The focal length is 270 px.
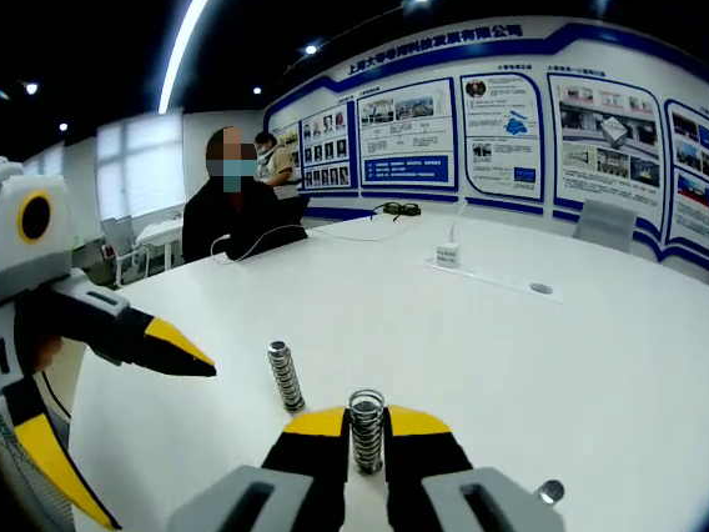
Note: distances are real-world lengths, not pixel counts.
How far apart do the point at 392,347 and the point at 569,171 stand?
2.02m

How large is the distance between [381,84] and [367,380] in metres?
2.89

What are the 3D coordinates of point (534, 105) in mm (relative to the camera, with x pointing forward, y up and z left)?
(1343, 1245, -1318)

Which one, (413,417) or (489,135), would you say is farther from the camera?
(489,135)

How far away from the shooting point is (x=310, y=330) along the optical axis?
280mm

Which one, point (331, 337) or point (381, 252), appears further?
point (381, 252)

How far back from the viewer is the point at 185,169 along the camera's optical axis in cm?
350.3

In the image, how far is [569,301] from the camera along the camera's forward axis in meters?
0.28

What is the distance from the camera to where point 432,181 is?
2255 millimetres

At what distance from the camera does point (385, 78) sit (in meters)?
2.21

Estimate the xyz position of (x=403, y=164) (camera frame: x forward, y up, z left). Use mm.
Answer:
(2410, 1005, -472)

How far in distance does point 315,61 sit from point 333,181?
72.84 inches

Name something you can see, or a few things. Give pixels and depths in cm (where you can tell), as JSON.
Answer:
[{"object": "spring", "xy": [367, 413], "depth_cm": 10.3}, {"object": "metal stub", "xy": [548, 490]}]

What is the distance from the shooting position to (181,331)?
28.2cm

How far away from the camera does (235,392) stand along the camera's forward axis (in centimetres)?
18.7

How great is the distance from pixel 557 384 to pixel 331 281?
339mm

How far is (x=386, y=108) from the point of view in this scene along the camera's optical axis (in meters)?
2.32

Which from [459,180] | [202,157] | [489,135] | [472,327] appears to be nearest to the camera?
[472,327]
